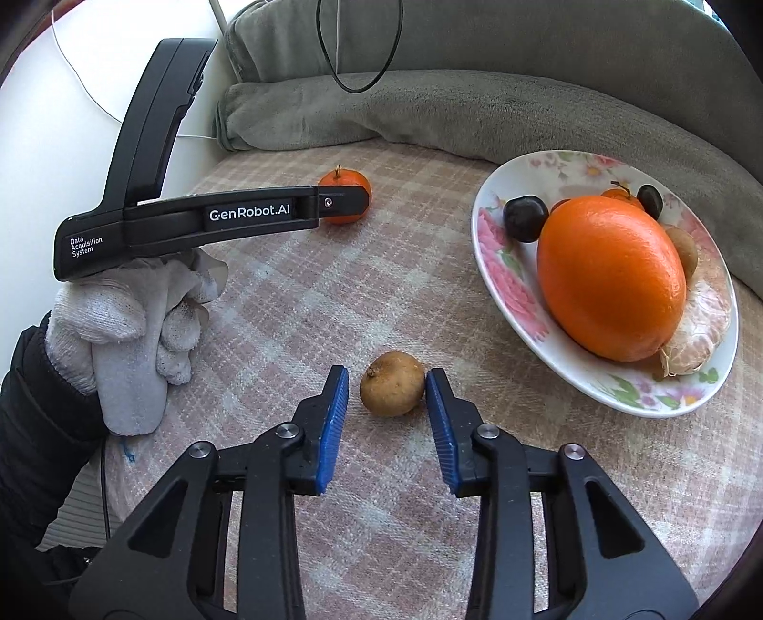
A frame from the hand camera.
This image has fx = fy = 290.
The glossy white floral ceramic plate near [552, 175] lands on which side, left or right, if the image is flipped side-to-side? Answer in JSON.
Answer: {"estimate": "left"}
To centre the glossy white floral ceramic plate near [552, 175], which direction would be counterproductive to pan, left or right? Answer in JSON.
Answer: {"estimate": "left"}
